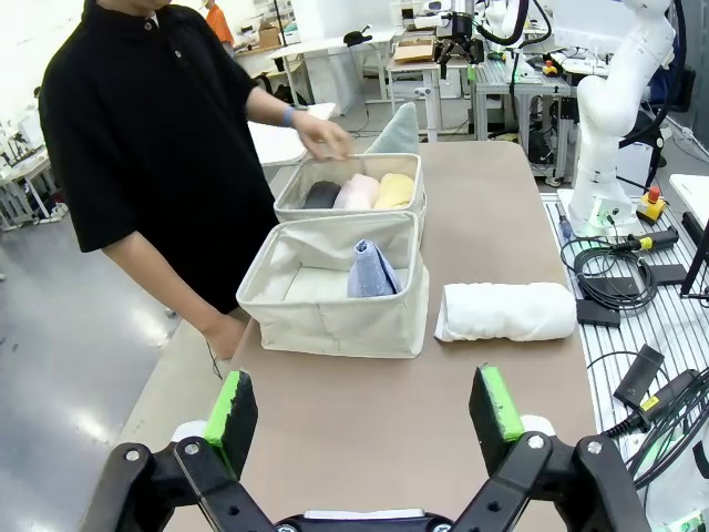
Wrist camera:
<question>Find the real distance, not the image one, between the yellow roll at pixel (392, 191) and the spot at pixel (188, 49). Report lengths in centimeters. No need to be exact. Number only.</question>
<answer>51</answer>
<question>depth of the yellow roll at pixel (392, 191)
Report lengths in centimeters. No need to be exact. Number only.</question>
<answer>85</answer>
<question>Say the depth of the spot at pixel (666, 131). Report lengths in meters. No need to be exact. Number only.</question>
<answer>2.70</answer>
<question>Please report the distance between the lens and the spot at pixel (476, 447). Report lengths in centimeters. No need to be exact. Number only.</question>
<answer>49</answer>
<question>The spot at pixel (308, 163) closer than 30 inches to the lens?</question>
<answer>no</answer>
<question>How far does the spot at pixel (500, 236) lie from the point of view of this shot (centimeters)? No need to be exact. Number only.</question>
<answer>80</answer>
